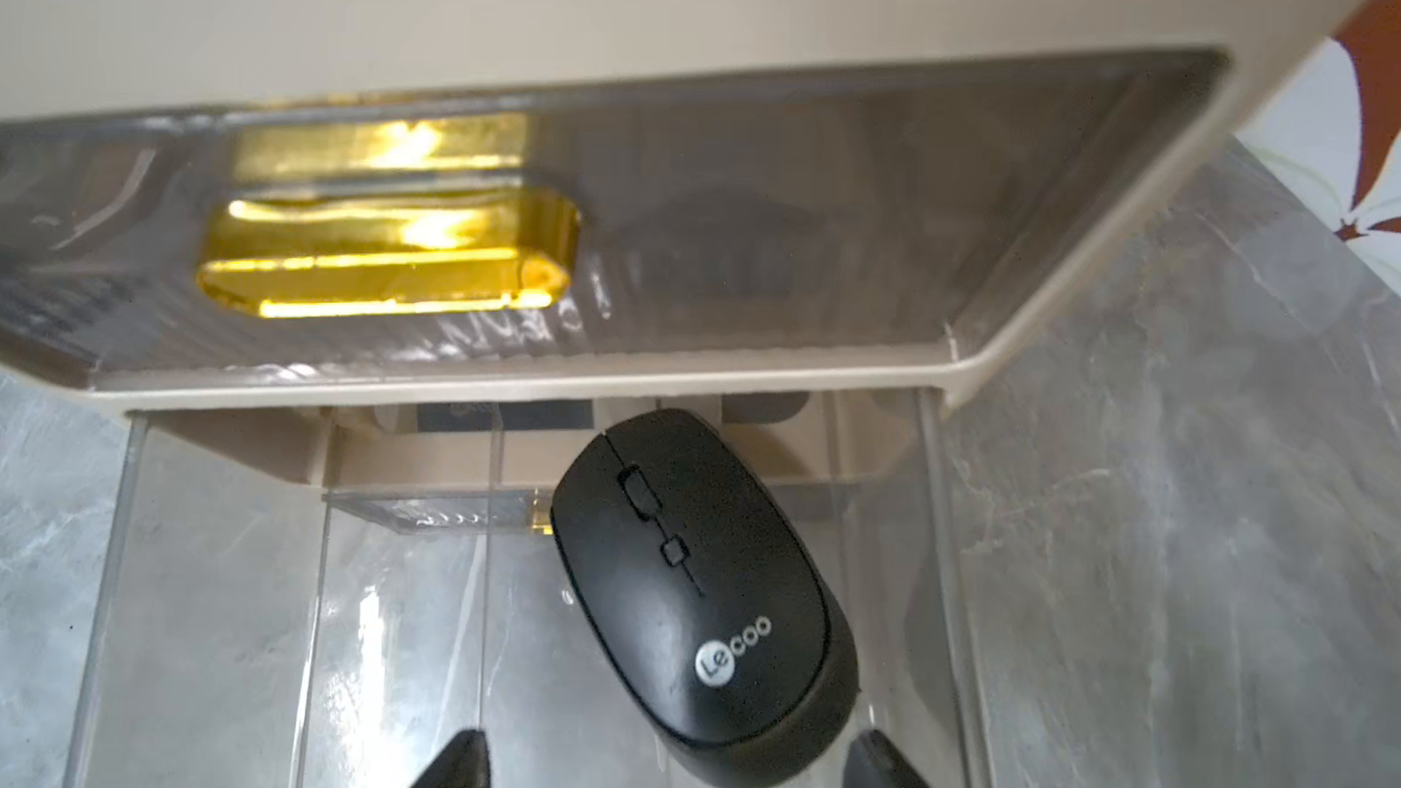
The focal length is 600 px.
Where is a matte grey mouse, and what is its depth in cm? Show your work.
Position in the image: (712, 610)
Opposite edges: (608, 656), (801, 542)
Span in pixels = sqrt((801 - 608)^2 + (656 - 542)^2) = 224 px
Real span ≈ 5.7 cm
Depth = focal length * real span / span in pixels = 600 * 5.7 / 224 = 15.3 cm
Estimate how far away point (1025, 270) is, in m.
0.09
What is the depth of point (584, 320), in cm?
10.8
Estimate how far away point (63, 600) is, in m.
0.28
